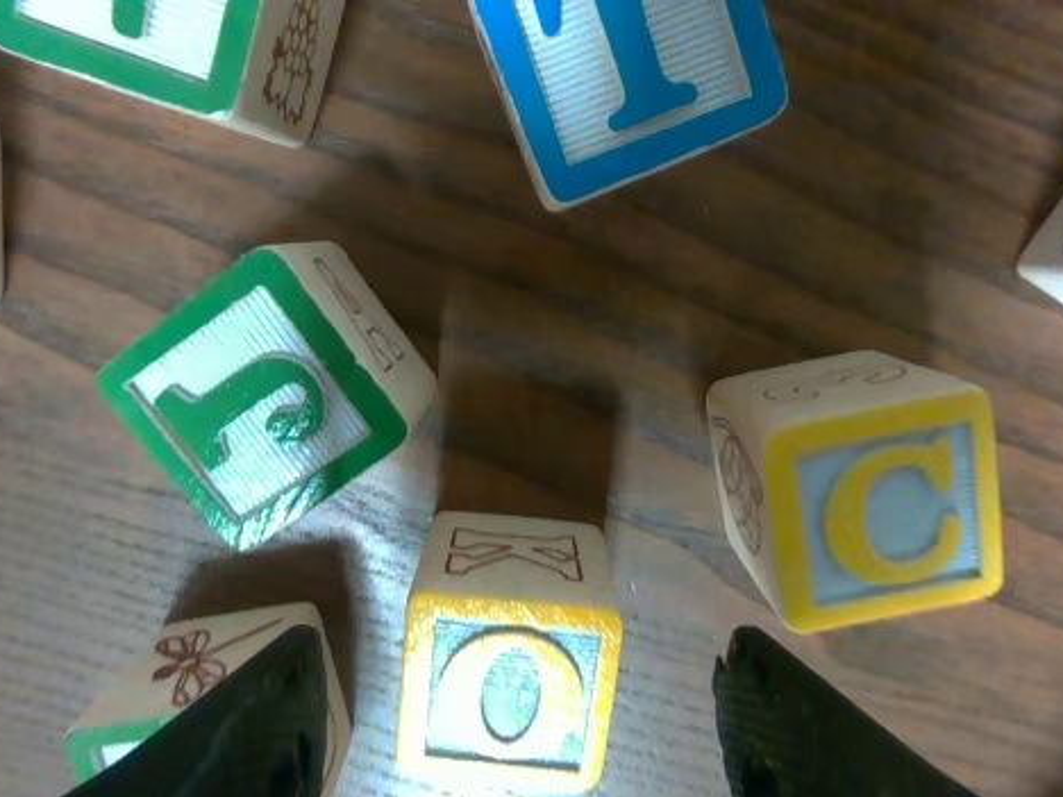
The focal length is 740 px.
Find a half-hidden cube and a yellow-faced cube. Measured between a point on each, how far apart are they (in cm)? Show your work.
Half-hidden cube: at (221, 57), depth ≈ 8.4 cm
Yellow-faced cube: at (514, 621), depth ≈ 9.7 cm
Gap across the image ≈ 7.6 cm
Depth gap = 9.7 − 8.4 = 1.3 cm
Straight-line distance = √(gap across the image² + depth gap²) = √(7.6² + 1.3²) = 7.7 cm
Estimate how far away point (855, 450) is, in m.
0.093
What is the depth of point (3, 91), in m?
0.114
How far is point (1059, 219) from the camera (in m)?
0.113
